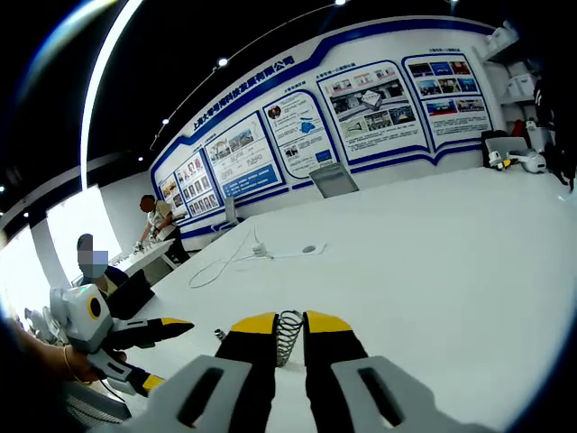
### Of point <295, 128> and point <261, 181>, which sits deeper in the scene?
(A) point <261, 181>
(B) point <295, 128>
(A)

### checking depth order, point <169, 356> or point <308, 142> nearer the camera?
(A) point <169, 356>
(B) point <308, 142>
(A)

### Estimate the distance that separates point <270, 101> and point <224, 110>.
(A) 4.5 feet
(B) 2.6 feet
(B)

